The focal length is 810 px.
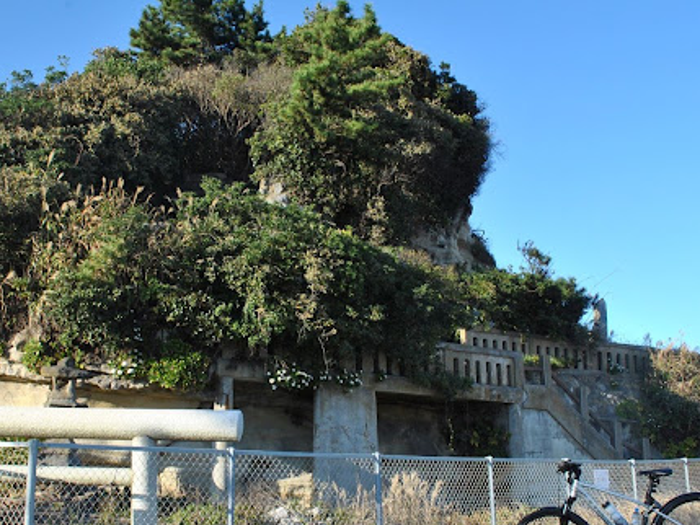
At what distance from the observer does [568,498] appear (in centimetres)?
782

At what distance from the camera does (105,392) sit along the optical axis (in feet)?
45.2

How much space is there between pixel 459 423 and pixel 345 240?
5383mm

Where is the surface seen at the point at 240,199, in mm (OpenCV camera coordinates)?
(-2054, -1179, 15104)

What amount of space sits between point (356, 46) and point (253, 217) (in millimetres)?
7323

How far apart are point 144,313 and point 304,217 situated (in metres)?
3.39

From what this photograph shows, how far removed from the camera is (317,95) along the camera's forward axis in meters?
19.4

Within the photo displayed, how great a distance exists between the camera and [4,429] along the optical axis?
8.01 m

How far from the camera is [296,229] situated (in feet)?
47.0

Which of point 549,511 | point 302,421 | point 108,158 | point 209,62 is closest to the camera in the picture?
point 549,511

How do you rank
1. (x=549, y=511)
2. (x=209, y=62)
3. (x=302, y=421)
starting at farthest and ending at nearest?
(x=209, y=62) → (x=302, y=421) → (x=549, y=511)

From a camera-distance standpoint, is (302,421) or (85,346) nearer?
(85,346)

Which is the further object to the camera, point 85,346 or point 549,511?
point 85,346

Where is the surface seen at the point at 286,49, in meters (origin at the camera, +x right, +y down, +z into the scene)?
(-1.81, -6.01, 23.00)

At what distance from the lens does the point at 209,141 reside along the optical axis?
911 inches

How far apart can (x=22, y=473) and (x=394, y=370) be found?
8.91m

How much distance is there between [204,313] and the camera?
13.8 meters

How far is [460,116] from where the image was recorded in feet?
76.0

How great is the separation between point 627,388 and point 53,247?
43.4 ft

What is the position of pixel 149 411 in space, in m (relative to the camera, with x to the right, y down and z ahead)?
(-2.04, 1.52, 8.04)

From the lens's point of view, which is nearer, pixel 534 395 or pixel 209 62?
pixel 534 395

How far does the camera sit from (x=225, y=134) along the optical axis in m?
23.3

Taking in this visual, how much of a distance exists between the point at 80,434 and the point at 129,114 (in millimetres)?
12919
